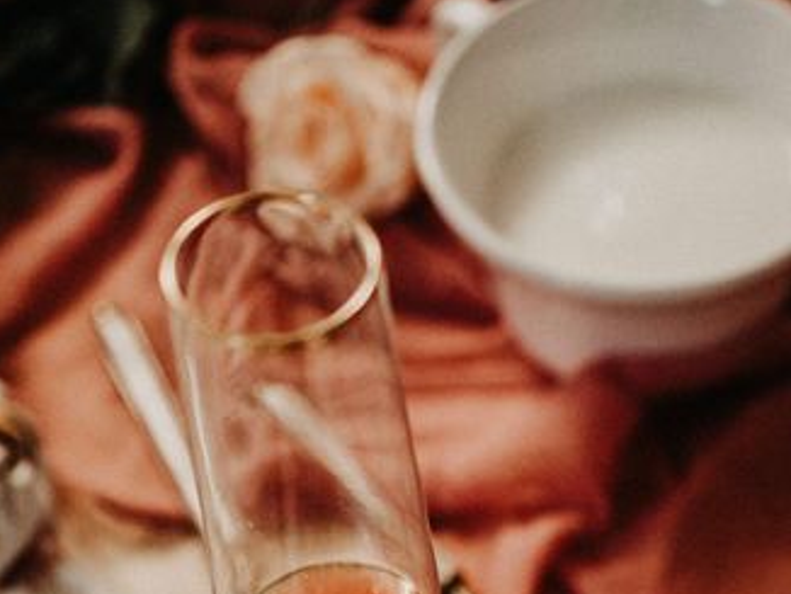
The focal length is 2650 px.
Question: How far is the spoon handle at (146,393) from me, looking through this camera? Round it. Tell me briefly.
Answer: It's 0.81 m away.

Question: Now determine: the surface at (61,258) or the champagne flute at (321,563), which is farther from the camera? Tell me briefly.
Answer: The surface at (61,258) is the more distant one.

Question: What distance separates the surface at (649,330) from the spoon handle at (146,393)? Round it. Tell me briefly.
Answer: Approximately 0.16 m.

